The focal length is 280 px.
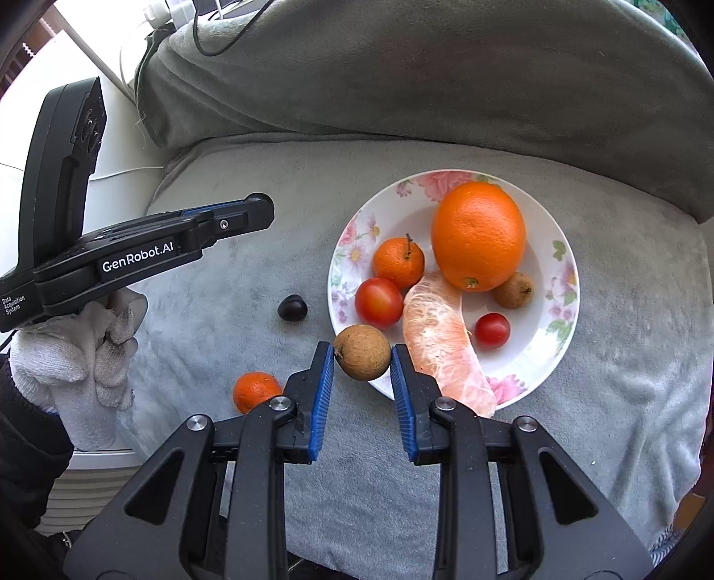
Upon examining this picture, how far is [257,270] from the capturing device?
0.825 ft

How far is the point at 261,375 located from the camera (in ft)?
0.63

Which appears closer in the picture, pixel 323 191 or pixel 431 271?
pixel 431 271

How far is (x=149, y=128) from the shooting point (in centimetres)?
27.0

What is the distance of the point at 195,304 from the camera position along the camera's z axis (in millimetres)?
261

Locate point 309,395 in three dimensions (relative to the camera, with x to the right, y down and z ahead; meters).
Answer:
(-0.016, 0.038, 0.084)

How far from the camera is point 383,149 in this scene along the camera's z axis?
0.26 m

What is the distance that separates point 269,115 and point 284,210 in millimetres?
122

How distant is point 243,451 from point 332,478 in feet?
0.52

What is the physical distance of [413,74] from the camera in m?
0.17

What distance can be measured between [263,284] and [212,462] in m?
0.20

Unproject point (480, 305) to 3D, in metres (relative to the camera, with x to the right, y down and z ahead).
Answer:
(0.087, 0.017, 0.181)

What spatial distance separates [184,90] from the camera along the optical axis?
24.0 cm

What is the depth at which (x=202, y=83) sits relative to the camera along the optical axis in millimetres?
215

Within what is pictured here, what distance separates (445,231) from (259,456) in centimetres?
14.7

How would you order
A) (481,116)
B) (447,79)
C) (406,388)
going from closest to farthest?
(406,388)
(447,79)
(481,116)

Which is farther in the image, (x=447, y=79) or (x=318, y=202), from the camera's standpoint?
(x=318, y=202)
